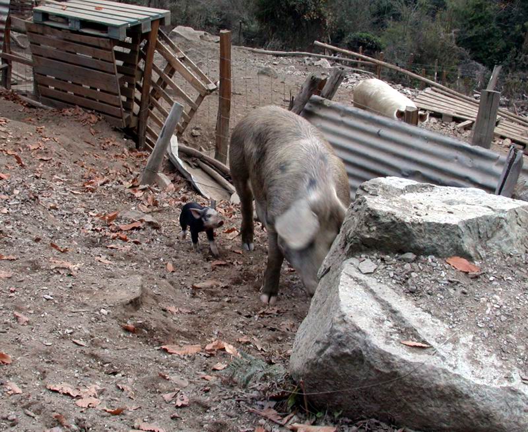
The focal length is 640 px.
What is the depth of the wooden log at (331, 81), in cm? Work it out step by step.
Edges: (342, 67), (324, 98)
Actual span: about 40.7 cm
Span in pixels = sqrt((342 - 324)^2 + (98 - 67)^2) = 36 px
Depth = focal length * actual span / span in pixels = 640 * 40.7 / 36 = 723.6 cm
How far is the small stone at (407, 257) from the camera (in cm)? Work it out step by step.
Edges: (400, 254), (415, 260)
Actual span: about 8.1 cm
Span in pixels = sqrt((415 - 400)^2 + (260 - 254)^2) = 16 px
Depth = focal length * actual span / span in pixels = 640 * 8.1 / 16 = 324.0 cm
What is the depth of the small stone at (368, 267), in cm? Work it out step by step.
Edges: (357, 266), (377, 266)
Actual span: about 10.0 cm
Span in pixels = 377 - 357 = 20 px
Depth = focal length * actual span / span in pixels = 640 * 10.0 / 20 = 320.0 cm
